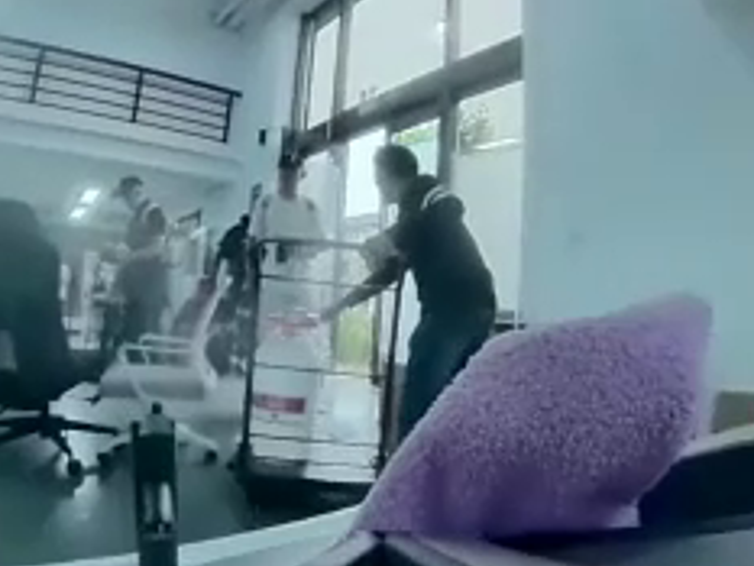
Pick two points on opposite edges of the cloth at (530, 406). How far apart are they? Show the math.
Real span ≈ 4.3 cm
Opposite edges: (524, 335), (543, 531)
Apparent span = √((543 - 524)² + (531 - 335)²) = 197 px
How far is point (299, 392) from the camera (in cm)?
174.5
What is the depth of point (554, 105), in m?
2.666
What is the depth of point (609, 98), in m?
2.401
